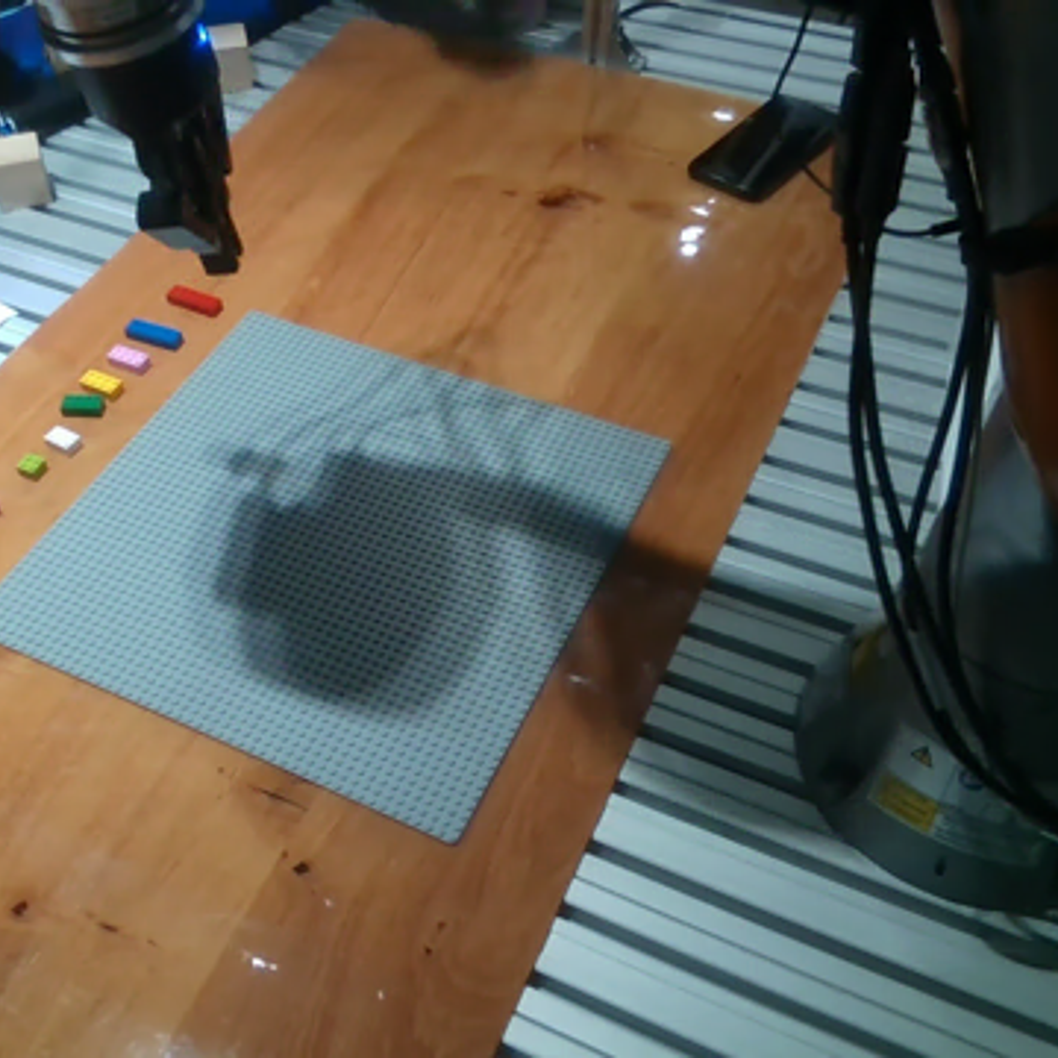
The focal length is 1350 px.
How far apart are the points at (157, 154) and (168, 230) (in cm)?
4.3
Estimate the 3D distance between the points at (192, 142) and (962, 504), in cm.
45.6
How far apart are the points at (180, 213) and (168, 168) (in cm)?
2.4
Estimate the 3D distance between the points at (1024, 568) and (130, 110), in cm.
51.4
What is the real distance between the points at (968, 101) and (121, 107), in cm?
42.1
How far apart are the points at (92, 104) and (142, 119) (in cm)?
3.1
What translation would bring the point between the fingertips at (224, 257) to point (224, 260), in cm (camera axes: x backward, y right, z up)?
2.4, 0.3, -0.7
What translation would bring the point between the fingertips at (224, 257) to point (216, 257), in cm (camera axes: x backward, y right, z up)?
3.5, -0.1, -0.7
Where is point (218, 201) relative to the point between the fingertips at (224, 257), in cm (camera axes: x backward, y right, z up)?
2.2, -0.1, 3.0
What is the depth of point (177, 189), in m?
0.775
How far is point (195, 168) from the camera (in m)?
0.766
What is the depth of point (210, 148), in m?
0.792
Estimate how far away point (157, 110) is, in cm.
71.7
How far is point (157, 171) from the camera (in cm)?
74.3
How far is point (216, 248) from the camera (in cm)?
81.6
